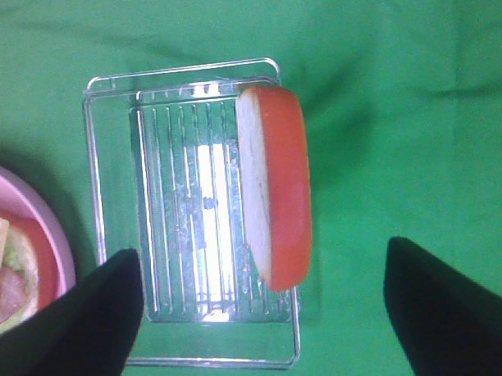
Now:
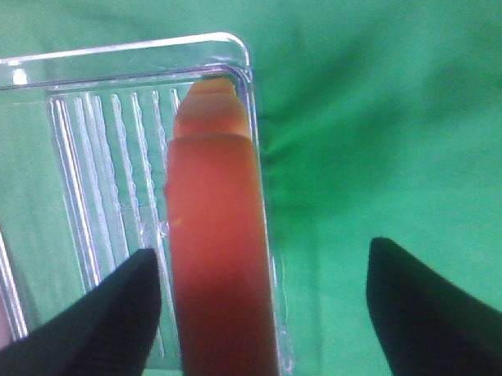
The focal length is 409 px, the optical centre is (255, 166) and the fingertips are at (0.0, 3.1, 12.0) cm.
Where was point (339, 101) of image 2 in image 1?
[331, 109]
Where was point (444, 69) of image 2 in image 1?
[396, 87]
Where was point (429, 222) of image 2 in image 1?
[393, 191]
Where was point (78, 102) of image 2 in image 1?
[153, 112]
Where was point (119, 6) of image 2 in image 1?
[187, 49]
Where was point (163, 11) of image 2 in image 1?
[219, 49]
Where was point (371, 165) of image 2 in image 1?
[353, 151]
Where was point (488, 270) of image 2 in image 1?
[433, 225]
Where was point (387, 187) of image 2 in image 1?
[364, 166]
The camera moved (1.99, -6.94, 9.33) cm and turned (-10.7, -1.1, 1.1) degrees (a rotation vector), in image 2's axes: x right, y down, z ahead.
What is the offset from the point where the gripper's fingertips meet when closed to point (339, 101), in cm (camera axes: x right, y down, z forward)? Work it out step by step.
In image 1: (331, 109)
Lens distortion: small
Corrected for the turn = (331, 109) rotated by (10.7, 1.1, -1.1) degrees = (341, 26)
Disparity in y = 26 - 101 = -75 px
Pixels from centre = 26 - 166 = -140 px
Depth = (focal length * move down - pixels from centre * move ahead) / disparity = (409 * (-6.94) - (-140) * 9.33) / (-75) = (-2838.46 - (-1306.2)) / (-75) = -1532.26 / (-75) = 20.4 cm
Right of the camera = (x - centre x) * depth / focal length = (339 - 255) * 20.4 / 409 = 4.2 cm
Down from the camera = (y - centre y) * depth / focal length = (101 - 166) * 20.4 / 409 = -3.2 cm
From the fingertips = (right, down, depth) - fingertips = (4.2, -3.2, 20.4) - (0.0, 3.1, 12.0) = (4.2, -6.3, 8.4) cm
Between the fingers? no
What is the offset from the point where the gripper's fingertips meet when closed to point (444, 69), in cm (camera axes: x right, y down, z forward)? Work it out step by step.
In image 1: (396, 87)
Lens distortion: small
Corrected for the turn = (396, 87) rotated by (10.7, 1.1, -1.1) degrees = (411, 0)
Disparity in y = 0 - 69 = -69 px
Pixels from centre = 0 - 166 = -166 px
Depth = (focal length * move down - pixels from centre * move ahead) / disparity = (409 * (-6.94) - (-166) * 9.33) / (-69) = (-2838.46 - (-1548.78)) / (-69) = -1289.68 / (-69) = 18.7 cm
Right of the camera = (x - centre x) * depth / focal length = (444 - 255) * 18.7 / 409 = 8.6 cm
Down from the camera = (y - centre y) * depth / focal length = (69 - 166) * 18.7 / 409 = -4.4 cm
From the fingertips = (right, down, depth) - fingertips = (8.6, -4.4, 18.7) - (0.0, 3.1, 12.0) = (8.6, -7.5, 6.7) cm
Between the fingers? no
